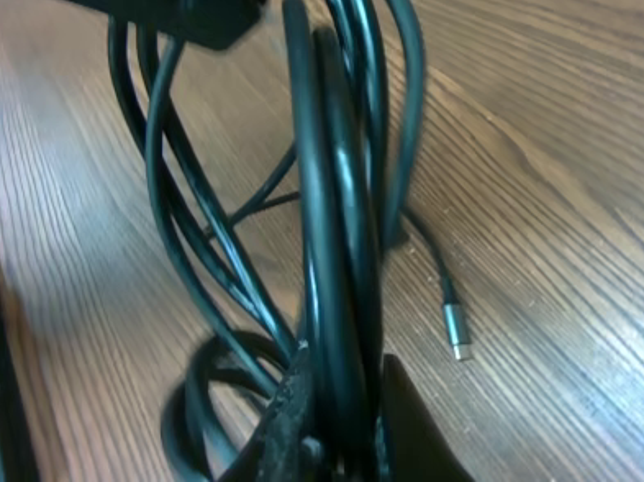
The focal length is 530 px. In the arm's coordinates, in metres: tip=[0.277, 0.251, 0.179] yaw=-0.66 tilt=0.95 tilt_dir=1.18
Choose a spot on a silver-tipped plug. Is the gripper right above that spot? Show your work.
Silver-tipped plug: at (458, 338)
Spot straight below the gripper: (365, 379)
Offset right in the picture: about -0.020 m, ignoring height (the point only appears right of the landing spot because of the viewpoint)
Offset up in the picture: about 0.043 m
Picture right, in the arm's axes = (cos(yaw), sin(yaw)) = (cos(-0.66), sin(-0.66)) = (0.790, -0.613)
Picture up, in the arm's axes = (-sin(yaw), cos(yaw)) = (0.613, 0.790)
Move = offset right * picture right + offset up * picture up = -0.020 * (0.790, -0.613) + 0.043 * (0.613, 0.790) = (0.011, 0.046) m
Goal = tip + move = (0.277, 0.251) + (0.011, 0.046) = (0.288, 0.297) m
Distance to move = sqrt(0.011^2 + 0.046^2) = 0.047 m
Lined up (within 0.02 m)? 0.047 >= 0.02, so no
